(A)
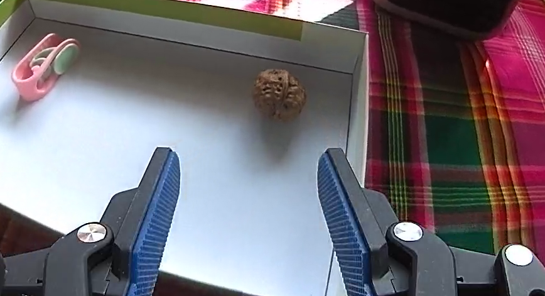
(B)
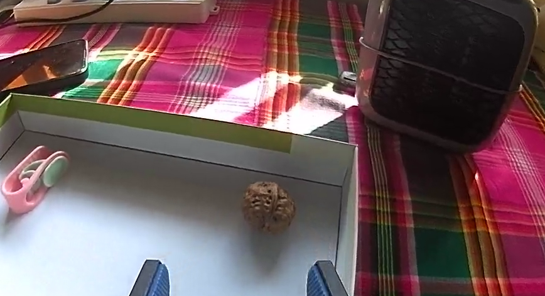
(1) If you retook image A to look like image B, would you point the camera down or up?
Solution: Up
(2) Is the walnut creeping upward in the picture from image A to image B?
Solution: No
